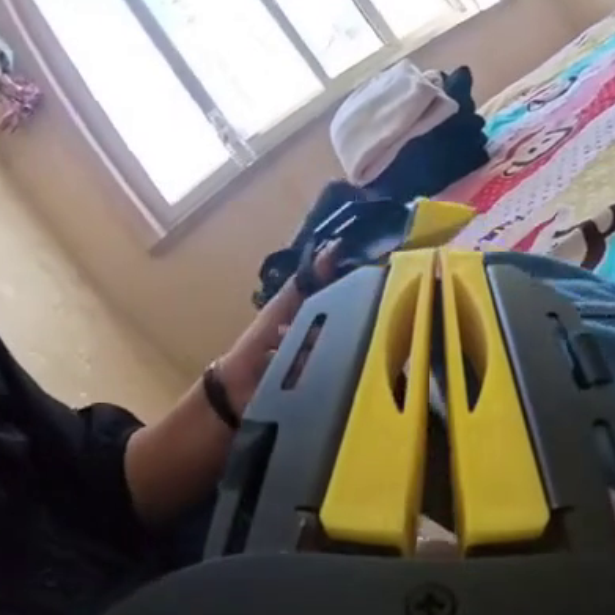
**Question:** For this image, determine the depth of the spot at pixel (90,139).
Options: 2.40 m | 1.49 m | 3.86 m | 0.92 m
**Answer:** 1.49 m

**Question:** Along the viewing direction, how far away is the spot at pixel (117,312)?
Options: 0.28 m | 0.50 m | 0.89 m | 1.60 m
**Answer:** 1.60 m

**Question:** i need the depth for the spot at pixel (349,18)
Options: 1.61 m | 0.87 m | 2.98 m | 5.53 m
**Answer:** 1.61 m

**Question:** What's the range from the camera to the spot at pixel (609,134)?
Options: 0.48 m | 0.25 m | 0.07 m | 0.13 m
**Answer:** 0.48 m

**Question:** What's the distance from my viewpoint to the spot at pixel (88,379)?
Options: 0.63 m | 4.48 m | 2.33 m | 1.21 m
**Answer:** 1.21 m

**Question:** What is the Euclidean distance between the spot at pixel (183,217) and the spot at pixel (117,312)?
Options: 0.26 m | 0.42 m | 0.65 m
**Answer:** 0.42 m

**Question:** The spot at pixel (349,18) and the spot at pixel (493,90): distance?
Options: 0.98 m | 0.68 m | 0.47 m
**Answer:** 0.68 m

